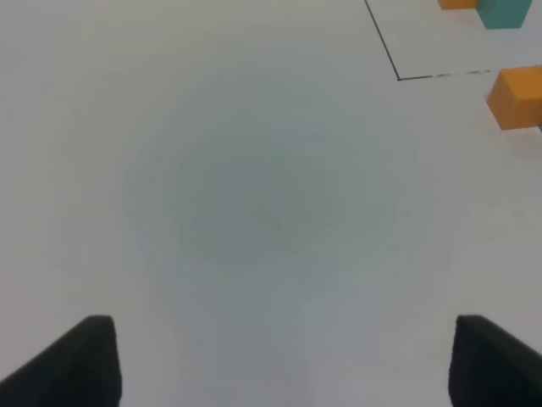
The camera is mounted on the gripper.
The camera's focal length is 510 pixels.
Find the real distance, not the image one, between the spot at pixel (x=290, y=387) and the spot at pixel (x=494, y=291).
17 centimetres
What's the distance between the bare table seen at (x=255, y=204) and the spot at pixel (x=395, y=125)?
16 centimetres
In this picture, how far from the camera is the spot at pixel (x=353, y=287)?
39 centimetres
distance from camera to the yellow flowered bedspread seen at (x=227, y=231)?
no yellow flowered bedspread in this image
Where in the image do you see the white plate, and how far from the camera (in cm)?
not found
